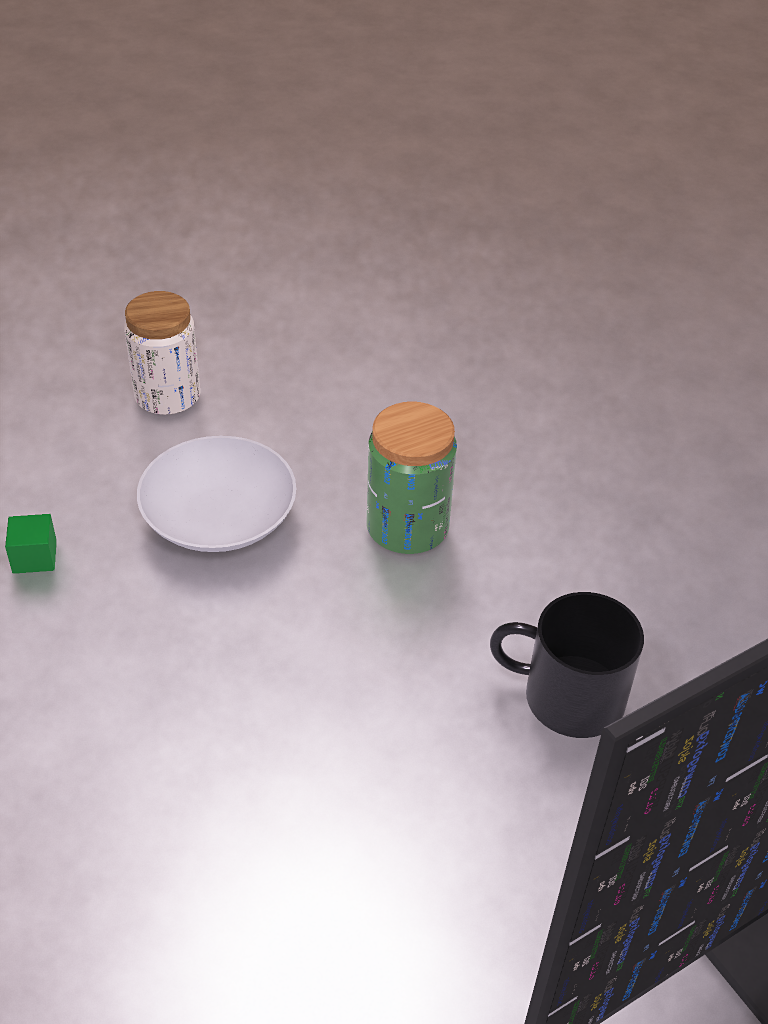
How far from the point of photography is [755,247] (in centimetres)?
156.7

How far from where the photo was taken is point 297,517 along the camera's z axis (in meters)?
1.224

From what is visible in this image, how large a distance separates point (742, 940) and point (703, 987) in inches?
1.80

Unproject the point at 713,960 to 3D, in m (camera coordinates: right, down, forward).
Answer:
(0.238, 0.324, 0.919)

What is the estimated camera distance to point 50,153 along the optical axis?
1.671 m

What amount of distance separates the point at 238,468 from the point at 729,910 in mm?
644

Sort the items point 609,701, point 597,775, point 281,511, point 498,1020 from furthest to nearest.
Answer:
point 281,511 > point 609,701 > point 498,1020 > point 597,775

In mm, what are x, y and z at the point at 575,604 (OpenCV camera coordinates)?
(160, 77, 1060)

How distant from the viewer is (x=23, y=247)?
4.993 ft

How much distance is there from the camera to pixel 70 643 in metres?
1.110

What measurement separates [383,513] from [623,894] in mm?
547

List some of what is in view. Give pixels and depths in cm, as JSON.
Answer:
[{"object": "jar", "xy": [162, 352], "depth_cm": 125.5}, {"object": "block", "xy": [31, 543], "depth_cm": 114.0}]

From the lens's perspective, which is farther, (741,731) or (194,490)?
(194,490)

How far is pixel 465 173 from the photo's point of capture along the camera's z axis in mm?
1667

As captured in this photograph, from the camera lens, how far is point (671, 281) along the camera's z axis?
4.961 ft

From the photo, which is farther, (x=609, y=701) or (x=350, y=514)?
(x=350, y=514)

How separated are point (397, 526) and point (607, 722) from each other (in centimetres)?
26.1

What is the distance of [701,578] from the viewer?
46.63 inches
